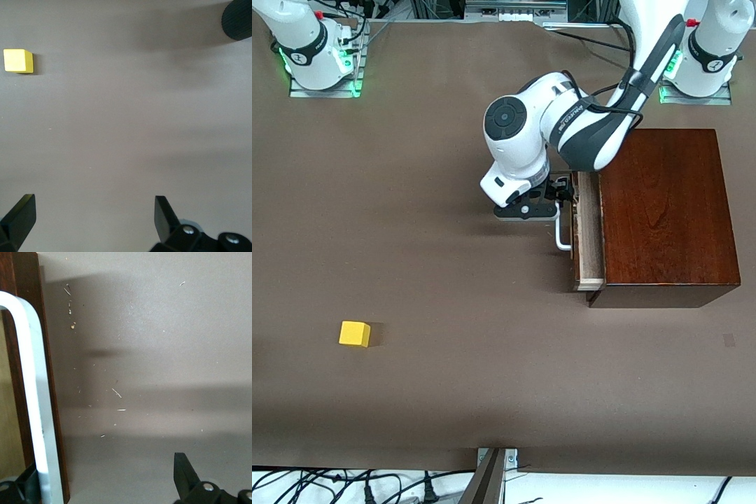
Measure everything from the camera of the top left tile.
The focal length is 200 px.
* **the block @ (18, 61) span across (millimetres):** 67
